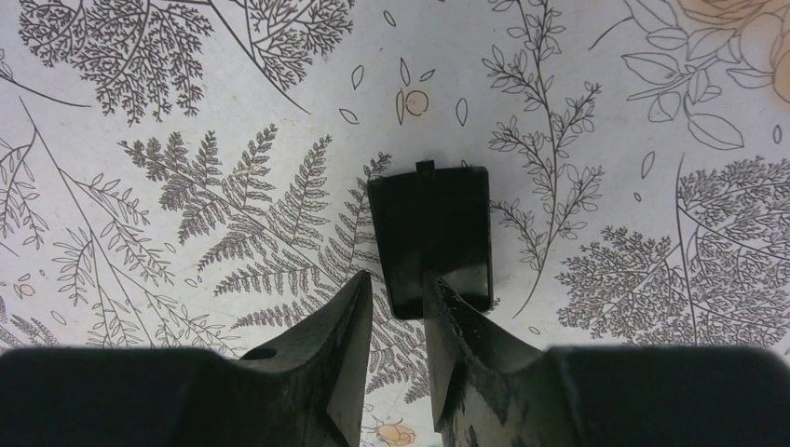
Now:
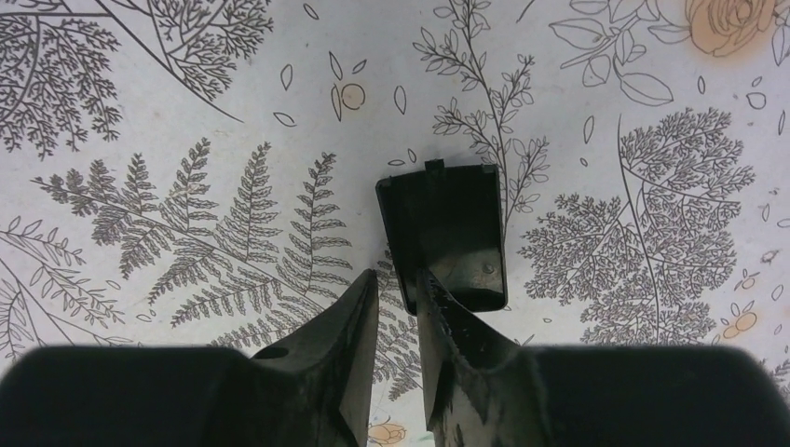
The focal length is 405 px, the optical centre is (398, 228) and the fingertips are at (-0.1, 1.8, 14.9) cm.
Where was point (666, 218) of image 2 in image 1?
[718, 266]
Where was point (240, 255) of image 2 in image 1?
[287, 238]
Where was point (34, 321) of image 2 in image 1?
[97, 269]
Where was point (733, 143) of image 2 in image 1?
out of view
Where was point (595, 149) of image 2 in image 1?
[652, 185]
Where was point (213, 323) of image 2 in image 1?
[252, 298]
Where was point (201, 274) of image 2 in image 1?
[249, 250]
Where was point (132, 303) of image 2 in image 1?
[183, 267]
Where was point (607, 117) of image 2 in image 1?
[669, 155]
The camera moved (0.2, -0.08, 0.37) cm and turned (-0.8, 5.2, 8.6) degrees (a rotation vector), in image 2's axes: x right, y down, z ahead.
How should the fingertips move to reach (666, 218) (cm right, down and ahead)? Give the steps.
In image 1: (718, 266)
Lens distortion: small
With the camera's turn undone = (718, 266) rotated by (0.8, -5.2, -8.6) degrees = (664, 216)
Shift in x = 664 - 666 = -2 px, too small to triangulate
Depth by eye ≈ 15.1 cm
Right of the camera = (x - centre x) * depth / focal length = (666 - 398) * 15.1 / 405 = 10.0 cm
Down from the camera = (y - centre y) * depth / focal length = (218 - 228) * 15.1 / 405 = -0.4 cm
Offset = (right, down, depth) - fingertips = (10.0, -0.4, 15.1) - (-0.1, 1.8, 14.9) = (10.1, -2.2, 0.2) cm
Between the fingers? no
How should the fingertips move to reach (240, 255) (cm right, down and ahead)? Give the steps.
In image 1: (287, 238)
Lens distortion: small
With the camera's turn undone = (287, 238) rotated by (0.8, -5.2, -8.6) degrees = (249, 252)
Shift in x = 249 - 240 = 9 px, too small to triangulate
Depth by eye ≈ 14.1 cm
Right of the camera = (x - centre x) * depth / focal length = (240 - 398) * 14.1 / 405 = -5.5 cm
Down from the camera = (y - centre y) * depth / focal length = (255 - 228) * 14.1 / 405 = 0.9 cm
Offset = (right, down, depth) - fingertips = (-5.5, 0.9, 14.1) - (-0.1, 1.8, 14.9) = (-5.4, -0.9, -0.8) cm
Between the fingers? no
